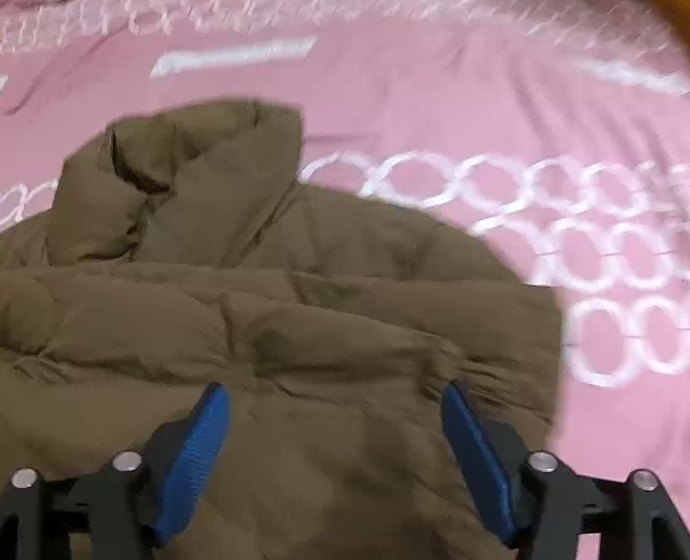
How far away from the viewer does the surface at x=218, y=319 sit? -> About 15.5 centimetres
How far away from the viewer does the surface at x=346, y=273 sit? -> About 20.3 centimetres
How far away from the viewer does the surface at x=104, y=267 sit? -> About 19.4 centimetres
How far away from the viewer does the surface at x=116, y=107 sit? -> About 38.1 centimetres
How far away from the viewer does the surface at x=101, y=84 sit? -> About 41.1 centimetres
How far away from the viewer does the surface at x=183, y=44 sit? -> About 46.2 centimetres
